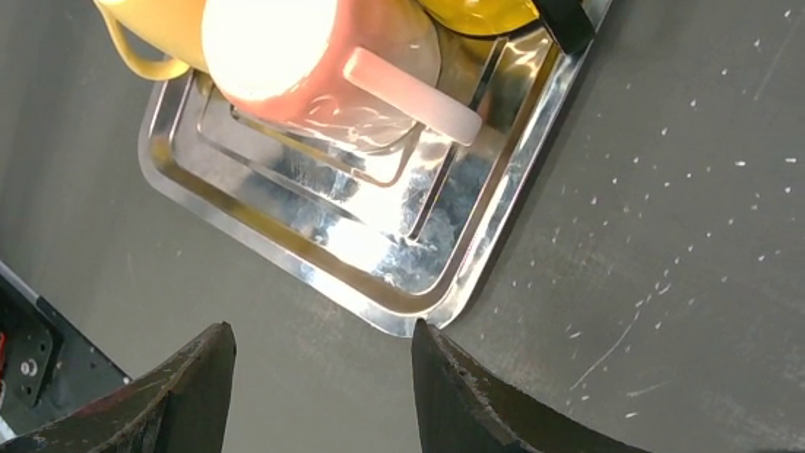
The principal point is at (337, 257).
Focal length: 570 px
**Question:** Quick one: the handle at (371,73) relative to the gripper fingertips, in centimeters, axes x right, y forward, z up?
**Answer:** [1.7, 7.8, 9.3]

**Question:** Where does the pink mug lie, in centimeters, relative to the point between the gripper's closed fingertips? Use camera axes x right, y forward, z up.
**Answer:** [-0.3, 7.4, 10.2]

